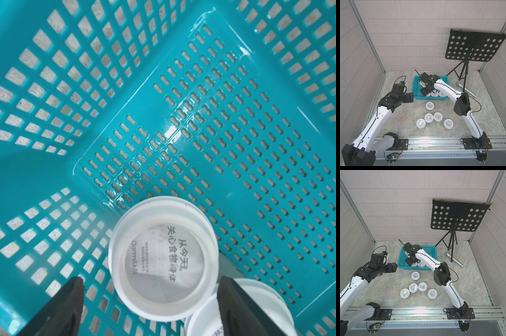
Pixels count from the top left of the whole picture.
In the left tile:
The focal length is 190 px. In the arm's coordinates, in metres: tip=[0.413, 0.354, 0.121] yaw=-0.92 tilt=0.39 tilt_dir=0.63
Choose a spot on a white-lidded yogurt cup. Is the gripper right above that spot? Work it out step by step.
White-lidded yogurt cup: at (164, 258)
Spot straight below the gripper: (151, 261)
Offset right in the picture ≈ 0.008 m
Offset up in the picture ≈ 0.002 m
Picture right, in the arm's axes = (cos(yaw), sin(yaw)) = (cos(-0.92), sin(-0.92)) = (0.606, -0.796)
Picture up, in the arm's axes = (-sin(yaw), cos(yaw)) = (0.796, 0.606)
Move = offset right · picture right + offset up · picture up = 0.008 · (0.606, -0.796) + 0.002 · (0.796, 0.606) = (0.006, -0.005) m
Goal = tip + move = (0.413, 0.354) + (0.006, -0.005) = (0.419, 0.349) m
Distance to move = √(0.006² + (-0.005)²) = 0.008 m
Lined up (within 0.02 m)? 0.008 < 0.02, so yes
